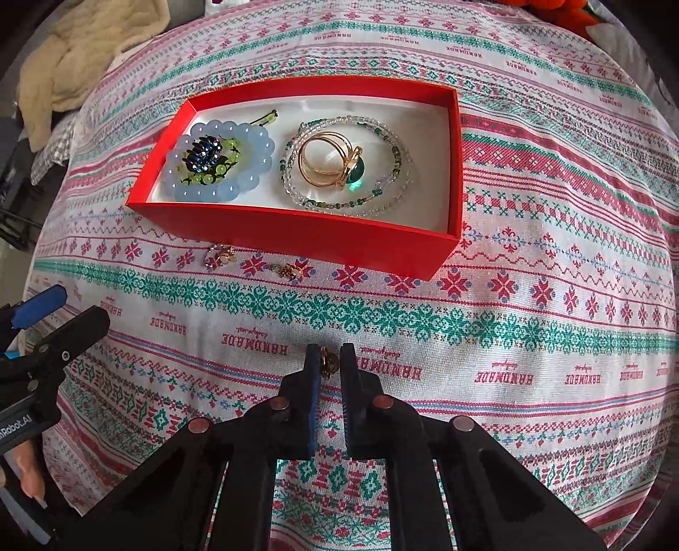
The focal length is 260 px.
How far away does the patterned cloth at (509, 338) sit from the point where this was shot? Give it in centimetres. A rough figure will do. Tell me briefly.
Approximately 11cm.
Point to a small gold earring, then give the depth in centimetres.
(329, 357), 12cm
Can you tell how far the spot at (324, 398) is from the camera? Give it in centimetres. A rough figure will do. Tell me briefly.
Somewhere near 12cm.
Between the spot at (313, 310) and the spot at (315, 145), how far is it? Give it in centimetres. A rough figure will do. Tell me briefly.
Roughly 8cm in a straight line.
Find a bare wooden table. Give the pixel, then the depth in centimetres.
I can't answer that: there isn't a bare wooden table in the photo.
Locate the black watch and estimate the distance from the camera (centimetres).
I don't see any black watch in this image.
